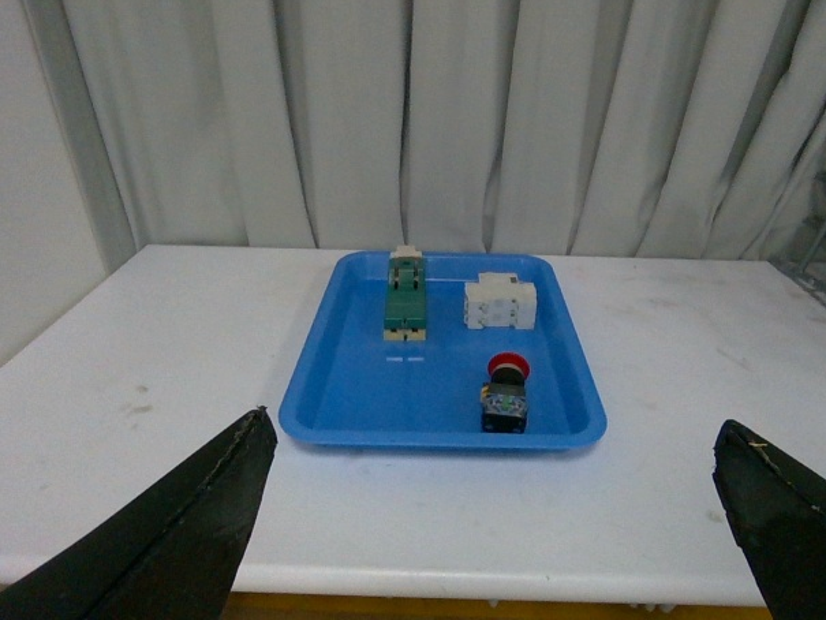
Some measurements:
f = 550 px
the blue tray at (362, 391) lateral side relative to the gripper = left
forward gap from the fingertips along the gripper's pointing direction to the blue tray at (362, 391) (mm) = 319
